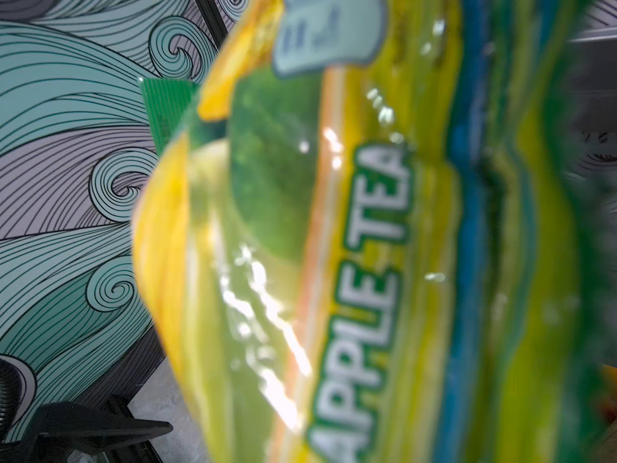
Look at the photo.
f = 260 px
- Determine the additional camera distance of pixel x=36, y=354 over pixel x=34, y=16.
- 11.1 cm
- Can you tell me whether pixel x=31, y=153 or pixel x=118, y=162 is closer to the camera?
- pixel x=31, y=153
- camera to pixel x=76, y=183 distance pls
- 52.4 cm
